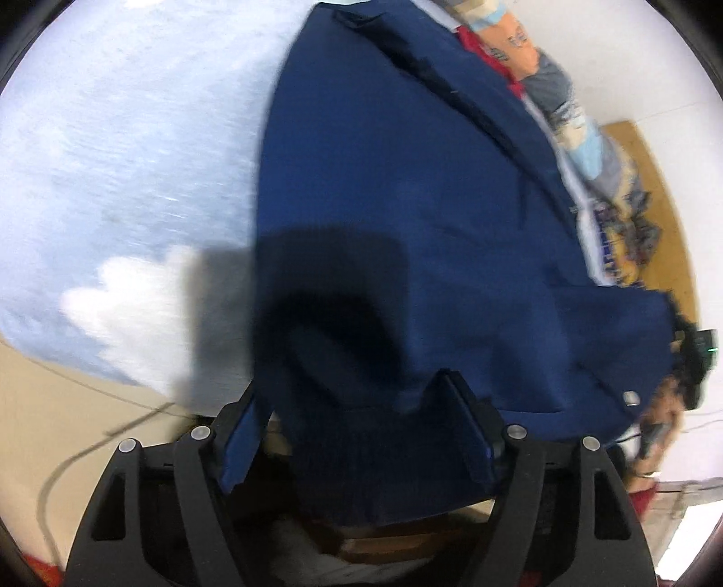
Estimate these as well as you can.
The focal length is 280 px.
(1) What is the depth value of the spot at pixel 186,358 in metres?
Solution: 0.096
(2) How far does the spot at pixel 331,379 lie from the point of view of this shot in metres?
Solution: 0.110
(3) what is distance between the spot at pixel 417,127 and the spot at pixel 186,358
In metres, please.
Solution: 0.190
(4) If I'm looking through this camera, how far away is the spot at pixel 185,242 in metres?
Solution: 0.096
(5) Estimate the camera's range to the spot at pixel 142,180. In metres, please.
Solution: 0.085
